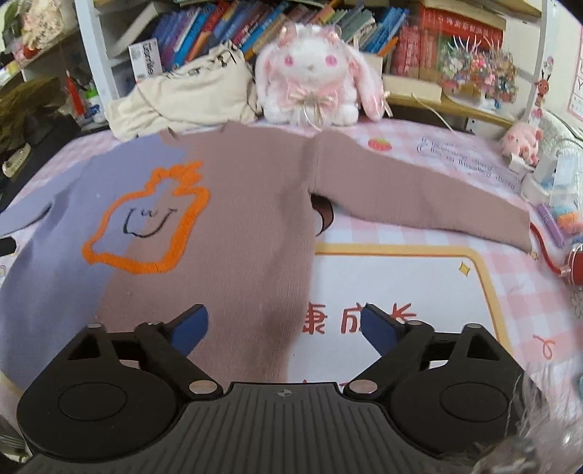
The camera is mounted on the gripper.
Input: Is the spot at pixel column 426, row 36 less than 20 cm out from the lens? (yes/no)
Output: No.
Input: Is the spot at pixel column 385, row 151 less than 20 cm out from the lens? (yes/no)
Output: No.
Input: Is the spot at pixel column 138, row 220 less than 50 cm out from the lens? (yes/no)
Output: Yes.
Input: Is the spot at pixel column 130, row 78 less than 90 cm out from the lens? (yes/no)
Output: Yes.
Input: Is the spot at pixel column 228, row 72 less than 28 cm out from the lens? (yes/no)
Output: No.
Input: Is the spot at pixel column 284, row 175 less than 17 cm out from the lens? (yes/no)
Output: No.
